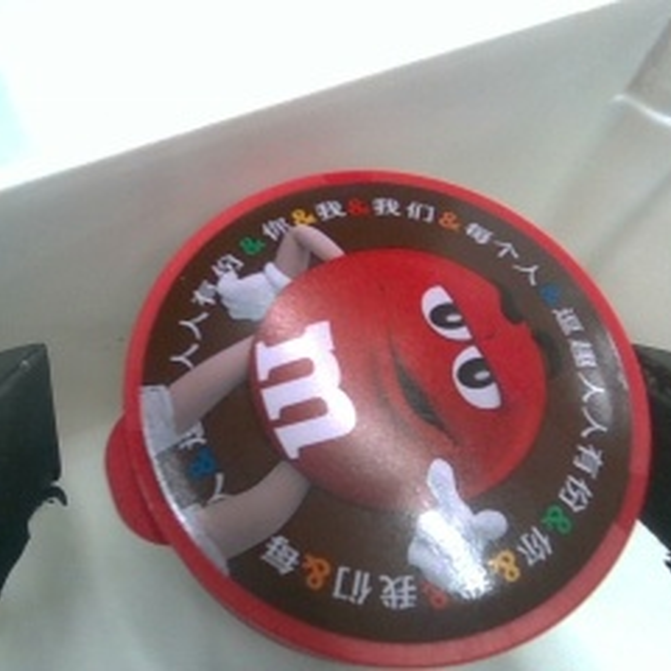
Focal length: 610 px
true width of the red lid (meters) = 0.062
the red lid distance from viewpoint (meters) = 0.068
